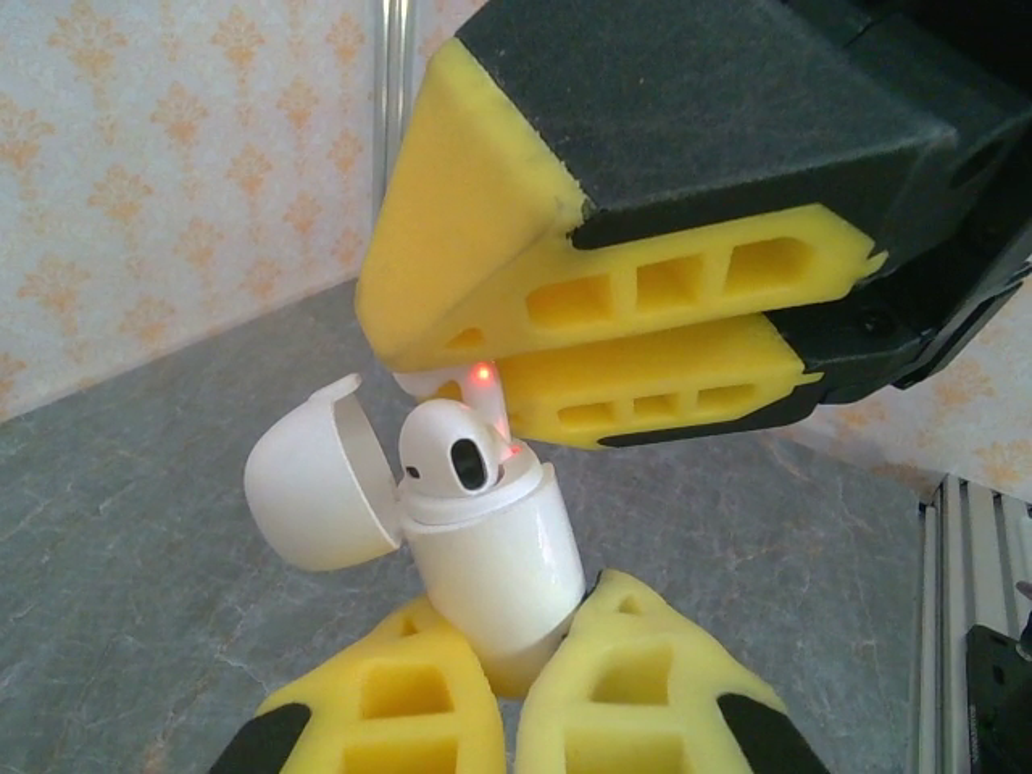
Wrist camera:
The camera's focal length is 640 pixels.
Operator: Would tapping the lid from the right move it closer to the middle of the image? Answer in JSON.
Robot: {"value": "no"}
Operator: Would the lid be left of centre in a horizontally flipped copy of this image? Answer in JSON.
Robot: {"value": "no"}
